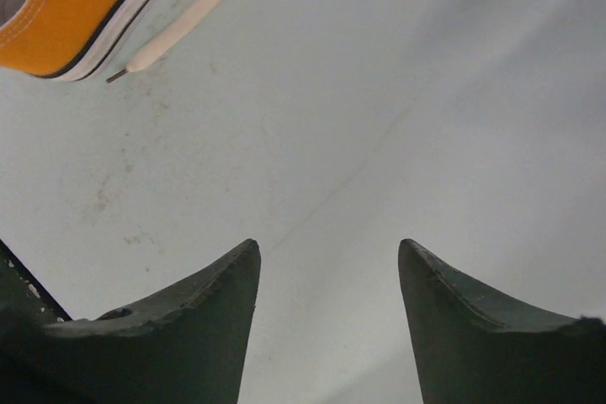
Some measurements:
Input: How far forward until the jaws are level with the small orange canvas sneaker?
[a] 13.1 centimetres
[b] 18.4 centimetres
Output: a
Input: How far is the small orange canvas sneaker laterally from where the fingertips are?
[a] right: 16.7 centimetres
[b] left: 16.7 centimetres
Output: b
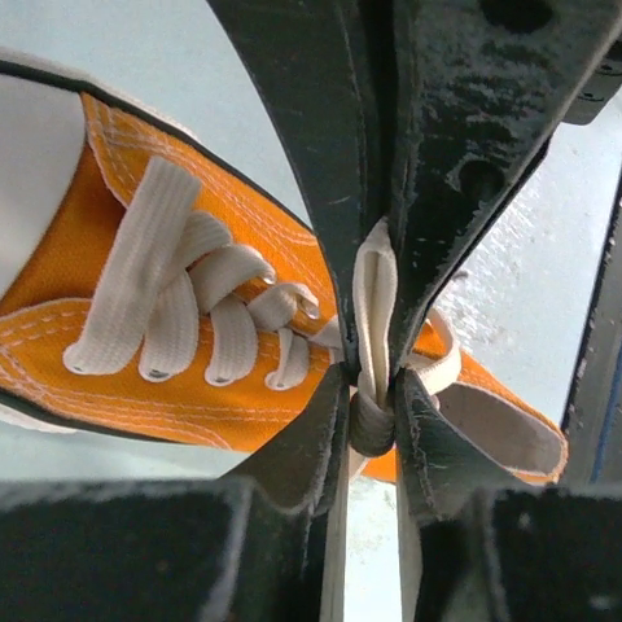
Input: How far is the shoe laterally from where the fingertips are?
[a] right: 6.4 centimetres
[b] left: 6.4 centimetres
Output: b
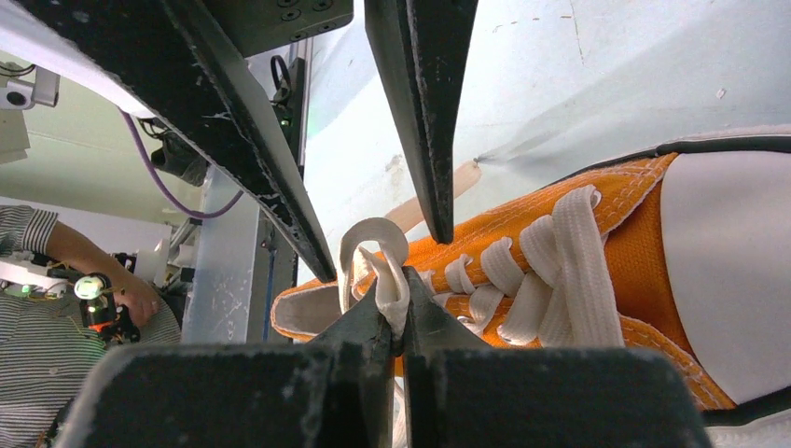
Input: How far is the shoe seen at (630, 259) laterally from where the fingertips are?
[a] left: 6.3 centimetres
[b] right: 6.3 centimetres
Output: b
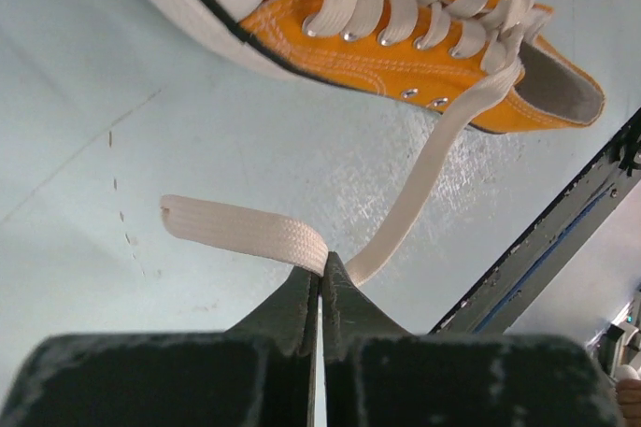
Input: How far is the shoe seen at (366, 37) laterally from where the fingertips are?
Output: right: 1.8 centimetres
